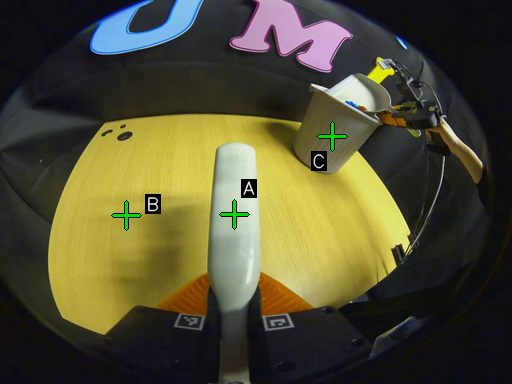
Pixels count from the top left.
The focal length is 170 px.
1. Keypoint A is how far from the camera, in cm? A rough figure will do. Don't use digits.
Eleven centimetres
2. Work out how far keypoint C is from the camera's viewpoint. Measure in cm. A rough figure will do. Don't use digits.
Thirty-nine centimetres
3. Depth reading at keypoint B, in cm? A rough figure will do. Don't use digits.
Twenty-seven centimetres
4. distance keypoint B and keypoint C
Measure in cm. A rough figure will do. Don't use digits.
Fifty-three centimetres
